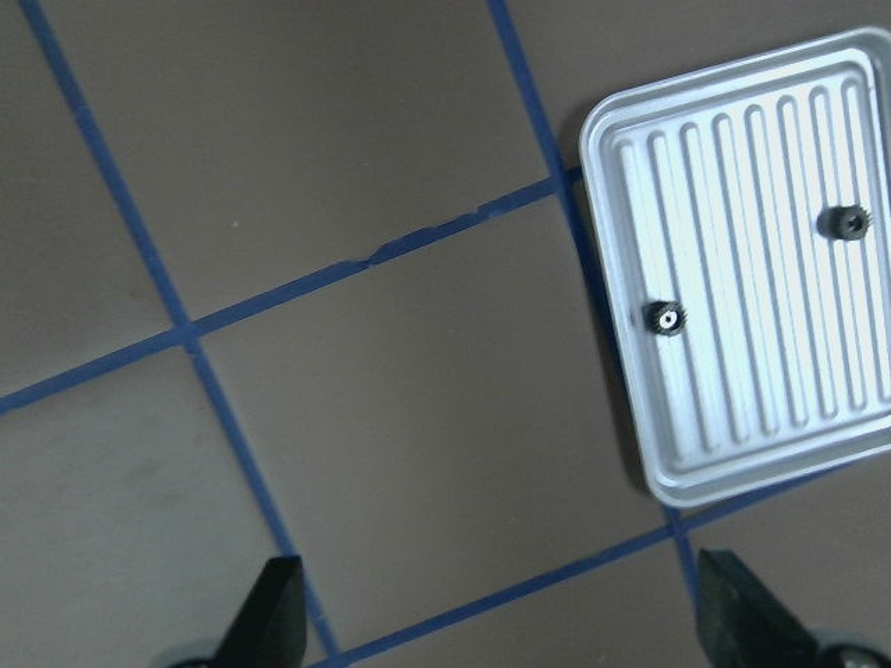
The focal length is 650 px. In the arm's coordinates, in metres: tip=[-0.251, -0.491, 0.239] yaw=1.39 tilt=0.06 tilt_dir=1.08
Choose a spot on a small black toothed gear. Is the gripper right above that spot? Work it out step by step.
Small black toothed gear: at (666, 316)
Going straight down, the gripper lands at: (446, 379)
Offset right in the picture ≈ 0.136 m
Offset up in the picture ≈ 0.037 m
Picture right, in the arm's axes = (cos(yaw), sin(yaw)) = (cos(1.39), sin(1.39)) = (0.180, 0.984)
Picture up, in the arm's axes = (-sin(yaw), cos(yaw)) = (-0.984, 0.180)
Move = offset right · picture right + offset up · picture up = 0.136 · (0.180, 0.984) + 0.037 · (-0.984, 0.180) = (-0.012, 0.140) m
Target = tip + move = (-0.251, -0.491) + (-0.012, 0.140) = (-0.263, -0.351) m
Distance to move = √((-0.012)² + 0.140²) = 0.141 m
Lined up (within 0.02 m)? 0.141 ≥ 0.02, so no
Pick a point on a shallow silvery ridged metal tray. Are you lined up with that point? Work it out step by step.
Shallow silvery ridged metal tray: at (719, 167)
Going straight down, the gripper lands at: (446, 379)
Offset right in the picture ≈ 0.168 m
Offset up in the picture ≈ 0.126 m
Picture right, in the arm's axes = (cos(yaw), sin(yaw)) = (cos(1.39), sin(1.39)) = (0.180, 0.984)
Picture up, in the arm's axes = (-sin(yaw), cos(yaw)) = (-0.984, 0.180)
Move = offset right · picture right + offset up · picture up = 0.168 · (0.180, 0.984) + 0.126 · (-0.984, 0.180) = (-0.094, 0.188) m
Target = tip + move = (-0.251, -0.491) + (-0.094, 0.188) = (-0.345, -0.303) m
Distance to move = √((-0.094)² + 0.188²) = 0.210 m
Lined up (within 0.02 m)? 0.210 ≥ 0.02, so no
